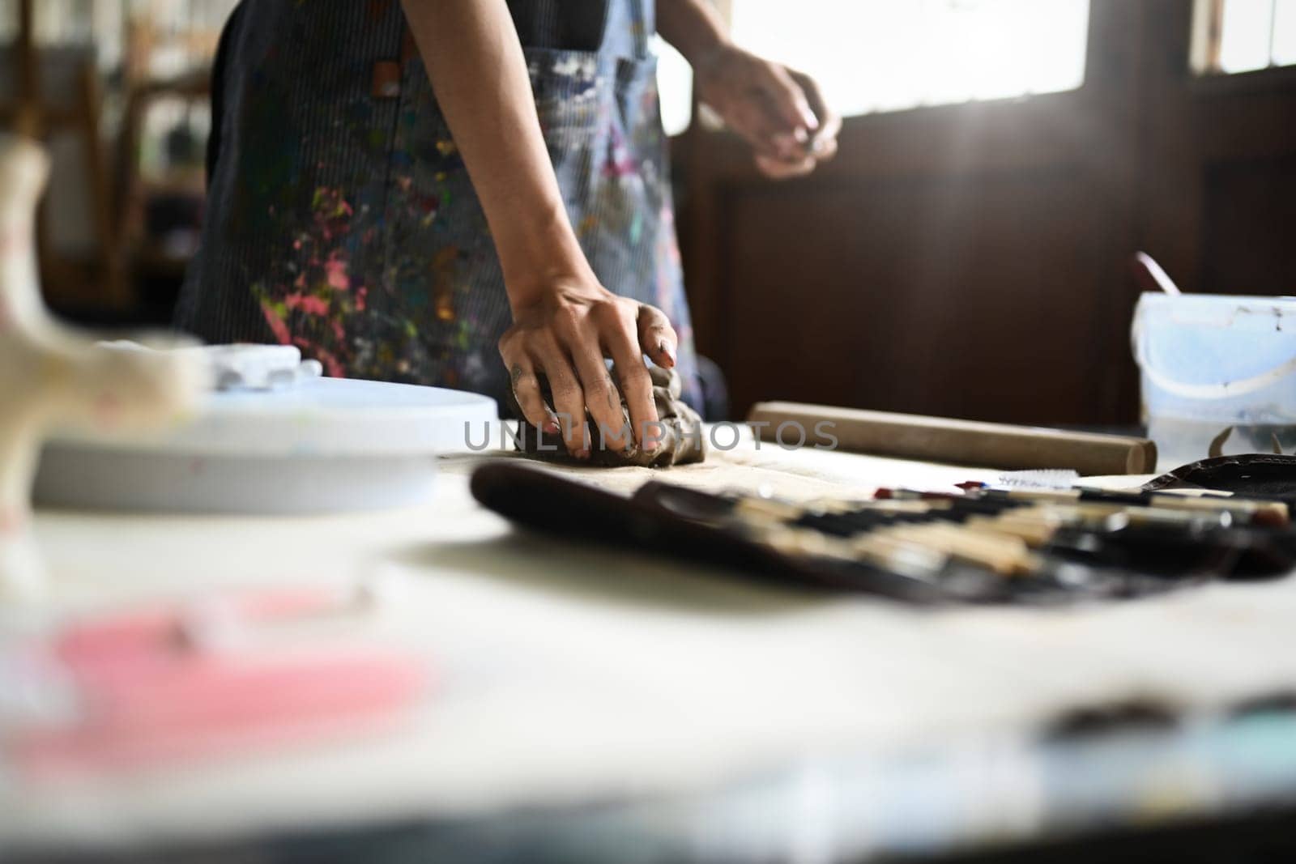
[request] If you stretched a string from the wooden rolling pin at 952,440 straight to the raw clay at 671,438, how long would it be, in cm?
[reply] 26.1
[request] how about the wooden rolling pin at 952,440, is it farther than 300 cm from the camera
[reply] no
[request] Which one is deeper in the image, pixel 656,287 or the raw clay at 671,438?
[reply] pixel 656,287
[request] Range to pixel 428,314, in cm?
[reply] 167.7
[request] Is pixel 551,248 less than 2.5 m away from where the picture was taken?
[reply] yes
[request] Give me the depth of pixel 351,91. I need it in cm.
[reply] 165.9
